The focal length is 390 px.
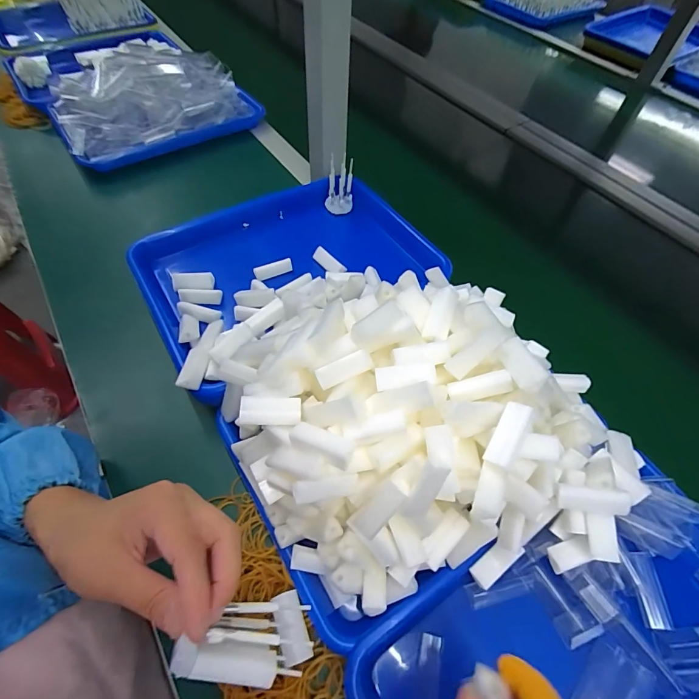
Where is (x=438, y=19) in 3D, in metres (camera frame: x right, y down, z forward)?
(0.431, -1.599, 1.877)

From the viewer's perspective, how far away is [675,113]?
1.06 metres

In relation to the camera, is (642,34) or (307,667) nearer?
(307,667)

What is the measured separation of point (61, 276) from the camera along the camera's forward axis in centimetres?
76.4

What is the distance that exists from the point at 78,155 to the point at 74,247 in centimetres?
17.6

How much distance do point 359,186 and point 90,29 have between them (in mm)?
888

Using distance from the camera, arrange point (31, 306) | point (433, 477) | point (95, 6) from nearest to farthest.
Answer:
point (433, 477)
point (95, 6)
point (31, 306)

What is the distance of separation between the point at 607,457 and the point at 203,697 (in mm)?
368

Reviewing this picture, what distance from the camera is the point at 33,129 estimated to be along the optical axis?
2.379 feet

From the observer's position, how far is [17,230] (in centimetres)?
154.6

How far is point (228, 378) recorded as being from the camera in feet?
1.14

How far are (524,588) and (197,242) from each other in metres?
0.52

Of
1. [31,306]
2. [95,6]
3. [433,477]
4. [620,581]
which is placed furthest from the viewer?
[31,306]

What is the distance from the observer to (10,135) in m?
0.72

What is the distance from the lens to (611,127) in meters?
1.10

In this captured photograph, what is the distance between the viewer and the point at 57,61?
35.00 inches

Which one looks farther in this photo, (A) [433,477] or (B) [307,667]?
(B) [307,667]

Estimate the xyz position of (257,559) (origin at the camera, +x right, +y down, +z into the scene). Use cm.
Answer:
(-7.9, 18.0, 33.2)

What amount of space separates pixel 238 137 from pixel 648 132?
46.45 inches

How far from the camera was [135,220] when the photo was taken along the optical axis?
69.8 centimetres

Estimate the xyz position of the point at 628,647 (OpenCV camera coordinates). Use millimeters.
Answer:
(214, 229, 298)

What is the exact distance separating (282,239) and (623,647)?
570 mm

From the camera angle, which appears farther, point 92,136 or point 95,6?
point 95,6
